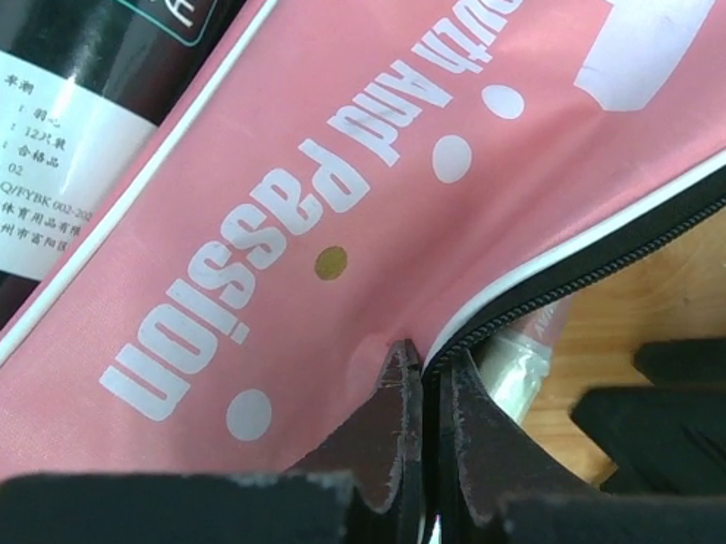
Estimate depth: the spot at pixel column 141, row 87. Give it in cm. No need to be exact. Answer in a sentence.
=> Its depth is about 17 cm.
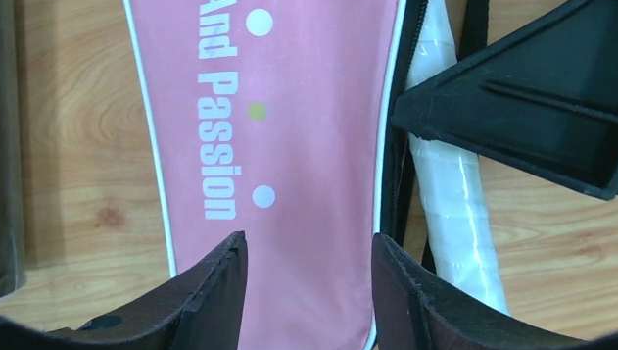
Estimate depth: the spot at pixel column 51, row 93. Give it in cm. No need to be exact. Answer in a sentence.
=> Its depth is about 22 cm.
